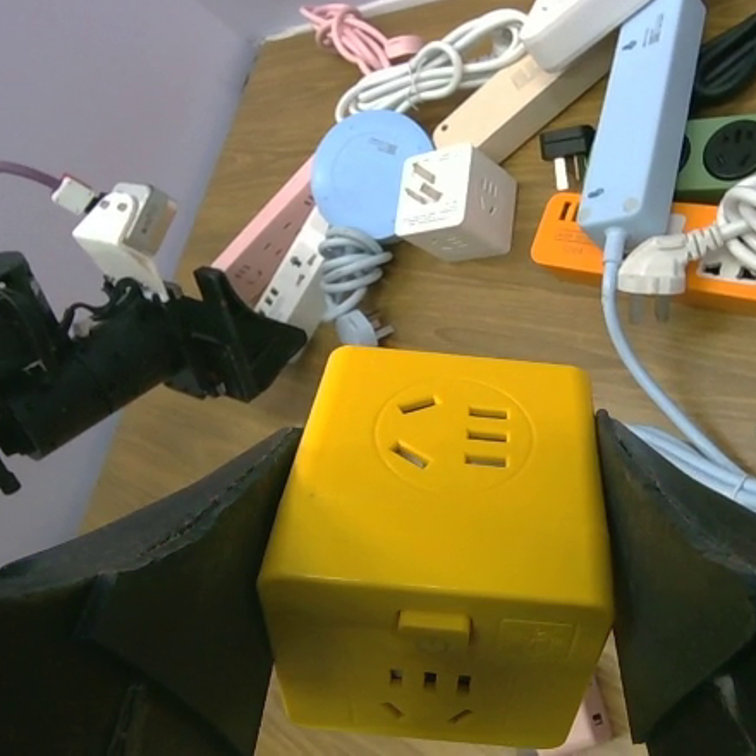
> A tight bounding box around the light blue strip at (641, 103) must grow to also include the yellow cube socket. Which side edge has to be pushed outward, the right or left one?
left
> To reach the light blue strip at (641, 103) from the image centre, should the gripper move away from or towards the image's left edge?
away from
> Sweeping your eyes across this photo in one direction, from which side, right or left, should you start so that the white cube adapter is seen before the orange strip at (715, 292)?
left
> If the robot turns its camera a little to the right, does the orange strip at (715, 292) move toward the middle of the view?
yes
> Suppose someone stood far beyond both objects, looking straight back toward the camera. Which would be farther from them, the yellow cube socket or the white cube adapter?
the yellow cube socket
